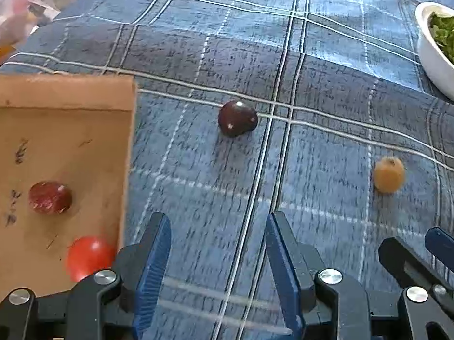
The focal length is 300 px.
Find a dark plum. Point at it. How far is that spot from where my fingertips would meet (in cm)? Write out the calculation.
Where the fingertips would meet: at (216, 220), depth ≈ 13.1 cm
Dark plum: at (236, 119), depth ≈ 21.4 cm
Ahead = object depth - fingertip depth = 21.4 - 13.1 = 8.3 cm
Right of the fingertips ≈ 1.4 cm
Down from the fingertips ≈ -5.2 cm
Total distance = √(ahead² + right² + down²) = √(8.3² + 1.4² + (-5.2)²) = 9.9 cm
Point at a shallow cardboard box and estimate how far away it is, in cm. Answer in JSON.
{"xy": [38, 102], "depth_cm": 21.8}
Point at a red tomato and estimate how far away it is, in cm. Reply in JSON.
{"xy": [88, 257], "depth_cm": 15.0}
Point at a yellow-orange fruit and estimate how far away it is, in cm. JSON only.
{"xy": [389, 175], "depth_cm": 19.2}
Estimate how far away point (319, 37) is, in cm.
28.5
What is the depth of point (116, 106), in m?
0.222
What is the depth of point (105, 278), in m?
0.074
